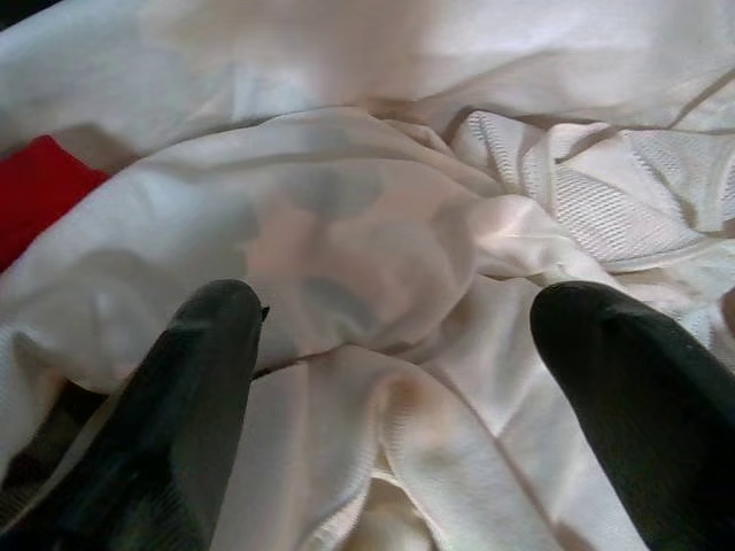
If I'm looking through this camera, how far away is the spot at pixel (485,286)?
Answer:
Roughly 17.8 cm.
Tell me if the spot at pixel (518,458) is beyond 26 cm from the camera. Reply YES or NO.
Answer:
NO.
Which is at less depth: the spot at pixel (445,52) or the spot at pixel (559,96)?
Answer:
The spot at pixel (445,52).
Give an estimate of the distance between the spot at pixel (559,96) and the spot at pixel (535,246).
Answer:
Roughly 6.4 cm.
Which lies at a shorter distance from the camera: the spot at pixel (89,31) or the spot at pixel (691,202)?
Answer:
The spot at pixel (89,31).
